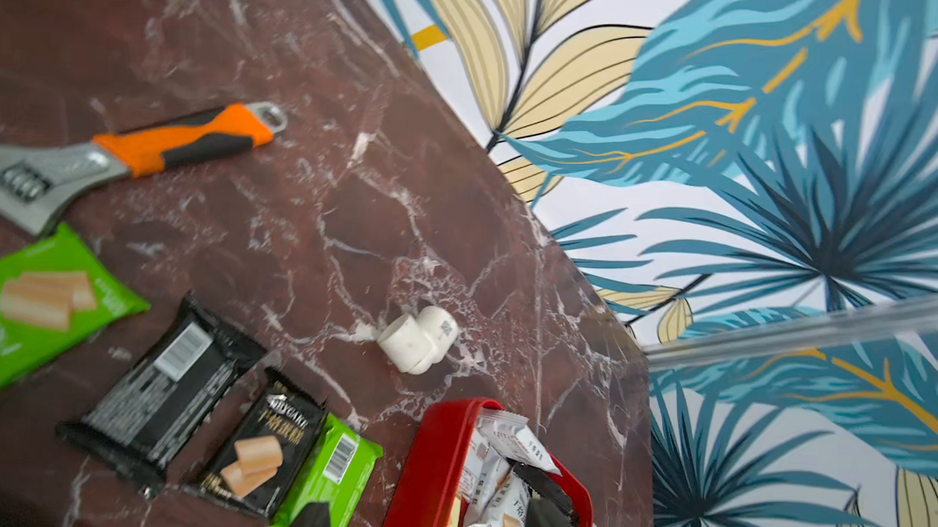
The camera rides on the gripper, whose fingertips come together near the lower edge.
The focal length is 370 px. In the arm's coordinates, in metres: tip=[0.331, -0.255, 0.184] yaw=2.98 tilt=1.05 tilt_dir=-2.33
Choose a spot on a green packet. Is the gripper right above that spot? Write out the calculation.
Green packet: pixel (333, 478)
Spot straight below the gripper: (222, 476)
Error right in the image ≈ 0.067 m
Error up in the image ≈ -0.004 m
Image right, in the arm's axes = (cos(yaw), sin(yaw)) = (cos(2.98), sin(2.98)) = (-0.987, 0.161)
Image up, in the arm's axes = (-sin(yaw), cos(yaw)) = (-0.161, -0.987)
Move = error right * image right + error up * image up = 0.067 * (-0.987, 0.161) + (-0.004) * (-0.161, -0.987) = (-0.065, 0.015) m
New position = tip + move = (0.331, -0.255) + (-0.065, 0.015) = (0.266, -0.240) m
Length of the move = sqrt((-0.065)^2 + 0.015^2) = 0.067 m
Lined up (within 0.02 m)? 0.067 >= 0.02, so no
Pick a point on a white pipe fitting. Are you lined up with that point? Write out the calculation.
White pipe fitting: pixel (418, 339)
Spot straight below the gripper: (222, 476)
Error right in the image ≈ 0.121 m
Error up in the image ≈ 0.088 m
Image right, in the arm's axes = (cos(yaw), sin(yaw)) = (cos(2.98), sin(2.98)) = (-0.987, 0.161)
Image up, in the arm's axes = (-sin(yaw), cos(yaw)) = (-0.161, -0.987)
Move = error right * image right + error up * image up = 0.121 * (-0.987, 0.161) + 0.088 * (-0.161, -0.987) = (-0.134, -0.067) m
New position = tip + move = (0.331, -0.255) + (-0.134, -0.067) = (0.197, -0.322) m
Length of the move = sqrt((-0.134)^2 + (-0.067)^2) = 0.150 m
Lined up (within 0.02 m)? 0.150 >= 0.02, so no
